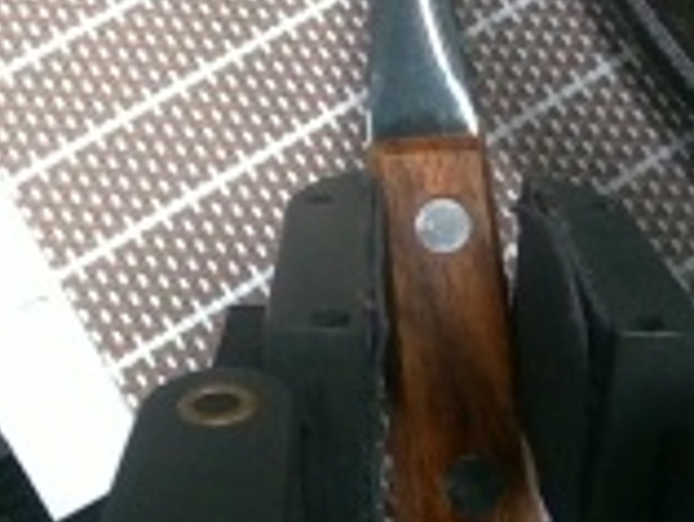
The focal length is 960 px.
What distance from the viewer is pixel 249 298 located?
4.41 inches

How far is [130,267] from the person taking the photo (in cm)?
11.3

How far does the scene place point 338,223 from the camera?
3.56 inches

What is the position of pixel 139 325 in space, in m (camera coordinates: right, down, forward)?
(-0.024, 0.007, 0.112)

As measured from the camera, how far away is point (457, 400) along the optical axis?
3.60 inches

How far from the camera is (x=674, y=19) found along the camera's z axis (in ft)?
0.306

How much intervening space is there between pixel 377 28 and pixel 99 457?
0.188 ft

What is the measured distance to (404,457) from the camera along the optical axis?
9.1 centimetres

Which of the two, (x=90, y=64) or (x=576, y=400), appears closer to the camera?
(x=576, y=400)

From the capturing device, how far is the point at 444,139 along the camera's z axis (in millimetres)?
96

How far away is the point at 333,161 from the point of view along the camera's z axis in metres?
0.115

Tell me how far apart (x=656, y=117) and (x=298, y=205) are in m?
0.050

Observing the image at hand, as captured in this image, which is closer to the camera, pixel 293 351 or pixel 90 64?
pixel 293 351

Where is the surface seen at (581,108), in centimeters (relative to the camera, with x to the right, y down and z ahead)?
(2.9, -1.9, 11.6)

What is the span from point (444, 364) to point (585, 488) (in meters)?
0.019

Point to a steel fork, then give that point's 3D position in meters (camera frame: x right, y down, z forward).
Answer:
[435,148], at (0.009, -0.011, 0.096)

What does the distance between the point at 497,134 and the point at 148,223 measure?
0.140 ft
